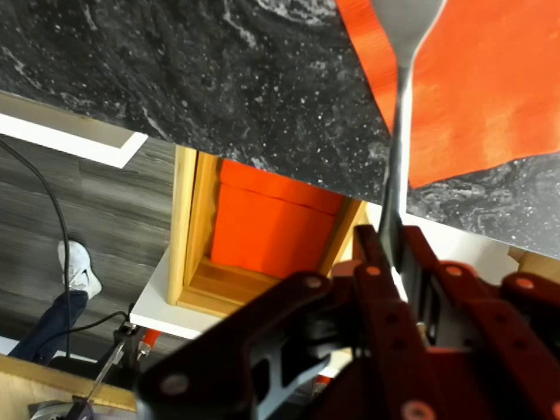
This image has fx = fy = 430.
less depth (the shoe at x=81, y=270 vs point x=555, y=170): Point x=555, y=170
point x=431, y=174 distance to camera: 24.0 centimeters
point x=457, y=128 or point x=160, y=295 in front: Point x=457, y=128
